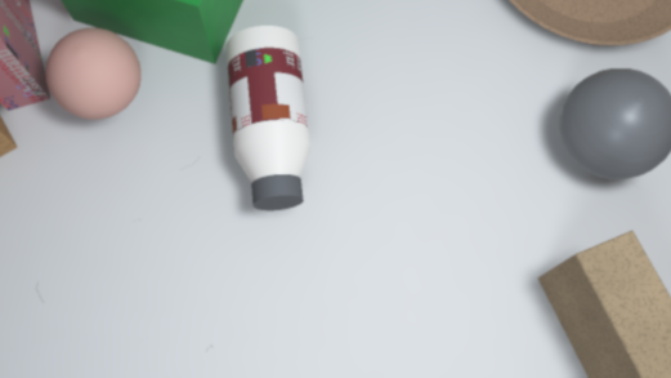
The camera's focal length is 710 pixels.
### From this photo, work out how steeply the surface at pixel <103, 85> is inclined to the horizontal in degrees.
50 degrees

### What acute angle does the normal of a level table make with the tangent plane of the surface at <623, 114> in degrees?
69 degrees

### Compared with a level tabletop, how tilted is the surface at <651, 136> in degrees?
36 degrees

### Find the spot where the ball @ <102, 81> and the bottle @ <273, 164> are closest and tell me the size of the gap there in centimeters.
5.4 cm

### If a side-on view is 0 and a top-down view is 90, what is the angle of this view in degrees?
73 degrees

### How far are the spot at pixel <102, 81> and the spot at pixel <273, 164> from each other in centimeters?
11.3 cm

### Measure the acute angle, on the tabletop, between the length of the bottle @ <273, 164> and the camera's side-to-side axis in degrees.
83 degrees

